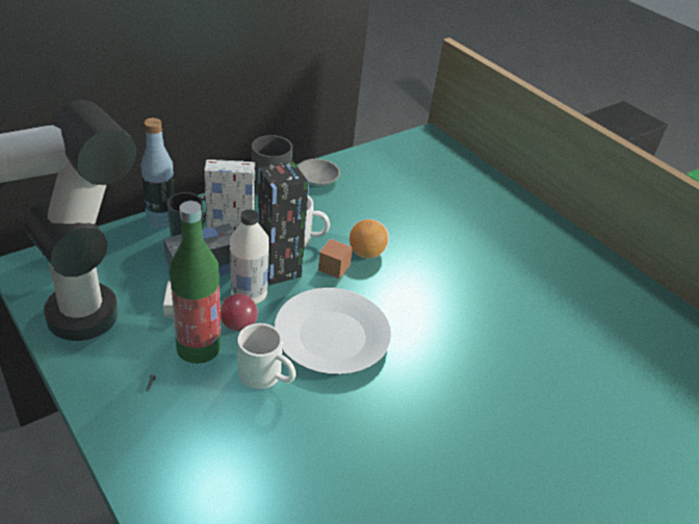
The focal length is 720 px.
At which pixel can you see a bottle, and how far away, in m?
(195, 291), 1.096 m

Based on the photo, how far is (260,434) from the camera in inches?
43.77

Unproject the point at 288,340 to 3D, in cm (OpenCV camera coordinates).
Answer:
(-10.6, 13.7, 124.7)

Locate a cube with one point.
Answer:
(334, 258)

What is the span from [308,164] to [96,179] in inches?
26.70

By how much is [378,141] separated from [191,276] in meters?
0.848

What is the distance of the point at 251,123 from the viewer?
1963 millimetres

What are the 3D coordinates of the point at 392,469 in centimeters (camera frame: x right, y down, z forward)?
(6.5, 31.5, 108.9)

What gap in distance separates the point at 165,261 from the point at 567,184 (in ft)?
2.892

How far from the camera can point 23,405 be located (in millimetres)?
2067

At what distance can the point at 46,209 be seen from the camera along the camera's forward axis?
3.654ft

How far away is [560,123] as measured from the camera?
5.108 feet

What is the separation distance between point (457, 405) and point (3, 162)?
0.804 m

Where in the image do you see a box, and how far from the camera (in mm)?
(228, 191), 1369 mm

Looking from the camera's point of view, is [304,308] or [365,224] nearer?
[304,308]

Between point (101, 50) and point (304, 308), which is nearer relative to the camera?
point (304, 308)

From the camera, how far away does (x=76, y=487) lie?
78.20 inches

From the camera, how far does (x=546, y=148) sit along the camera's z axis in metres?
1.610

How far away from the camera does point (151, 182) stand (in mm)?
1388

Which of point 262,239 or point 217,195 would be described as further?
point 217,195
